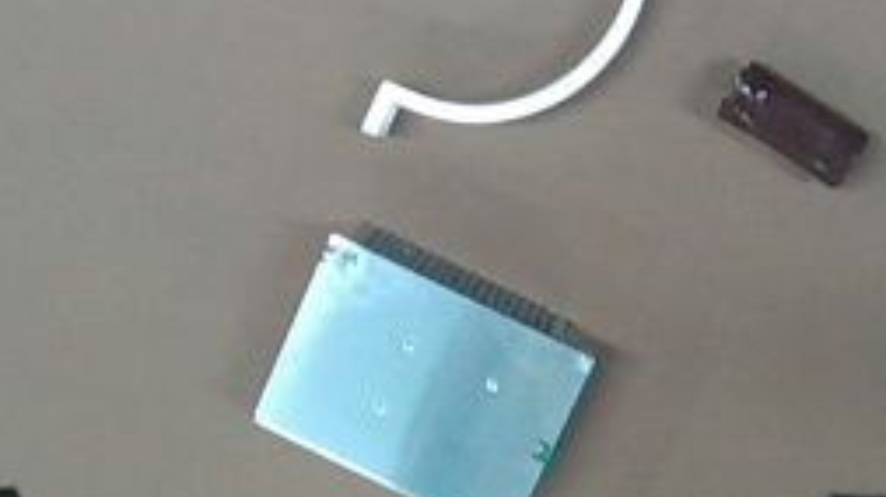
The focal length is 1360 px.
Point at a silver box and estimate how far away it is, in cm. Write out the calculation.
Location: (421, 376)
Edge pixels: (296, 316), (557, 442)
Size in the image = √((557 − 296)² + (442 − 316)²) = 290 px
Real size ≈ 13.1 cm
Distance from the camera = focal length × real size / size in the image = 1360 × 13.1 / 290 = 61.4 cm
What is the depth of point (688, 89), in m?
0.62
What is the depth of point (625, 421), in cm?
64.1
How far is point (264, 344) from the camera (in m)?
0.66
